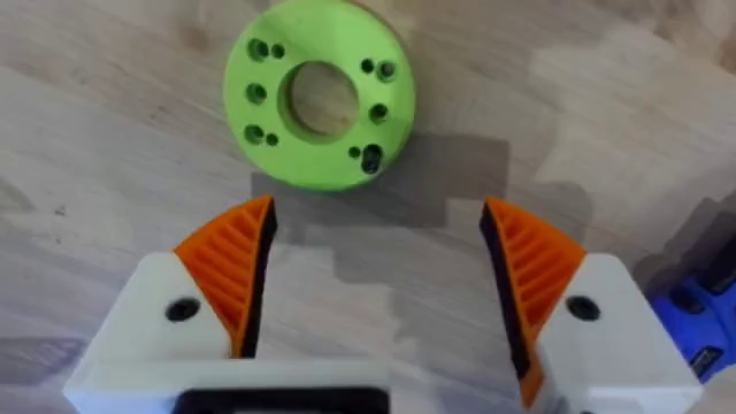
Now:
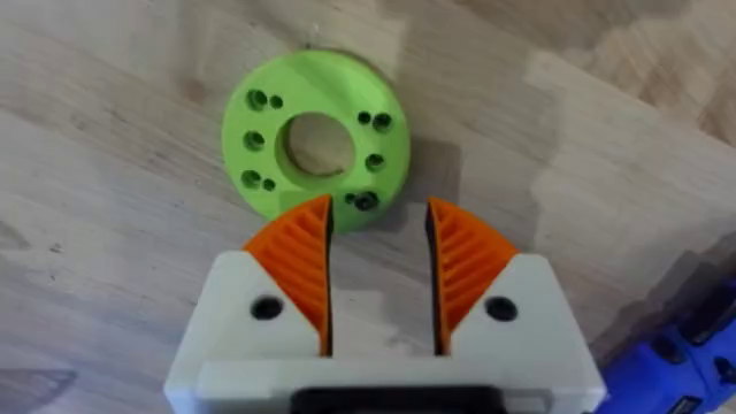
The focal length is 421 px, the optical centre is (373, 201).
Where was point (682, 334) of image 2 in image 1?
[701, 284]
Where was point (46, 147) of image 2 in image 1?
[48, 104]
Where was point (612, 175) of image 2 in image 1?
[626, 118]
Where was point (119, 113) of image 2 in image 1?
[120, 65]
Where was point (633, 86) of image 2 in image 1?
[647, 21]
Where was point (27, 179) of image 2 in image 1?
[30, 139]
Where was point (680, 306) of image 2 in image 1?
[699, 258]
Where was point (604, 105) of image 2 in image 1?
[617, 42]
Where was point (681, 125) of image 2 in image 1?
[698, 62]
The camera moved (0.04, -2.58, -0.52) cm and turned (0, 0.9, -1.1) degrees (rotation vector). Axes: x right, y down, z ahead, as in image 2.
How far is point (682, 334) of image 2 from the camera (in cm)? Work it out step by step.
Same point in image 1: (701, 284)
Lens distortion: small
Corrected for the turn = (701, 284) rotated by (0, -0.9, 1.1) degrees = (689, 289)
Disparity in y = 289 − 334 = -45 px
Pixels from centre = 289 − 201 = 88 px
Depth = (focal length × move down − pixels from centre × move ahead) / disparity = (421 × (-2.58) − 88 × (-0.52)) / (-45) = (-1086.18 − (-45.76)) / (-45) = -1040.42 / (-45) = 23.1 cm
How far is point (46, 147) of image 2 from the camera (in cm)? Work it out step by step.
Same point in image 1: (48, 104)
Lens distortion: small
Corrected for the turn = (48, 104) rotated by (0, -0.9, 1.1) degrees = (39, 96)
Disparity in y = 96 − 147 = -51 px
Pixels from centre = 96 − 201 = -105 px
Depth = (focal length × move down − pixels from centre × move ahead) / disparity = (421 × (-2.58) − (-105) × (-0.52)) / (-51) = (-1086.18 − 54.6) / (-51) = -1140.78 / (-51) = 22.4 cm
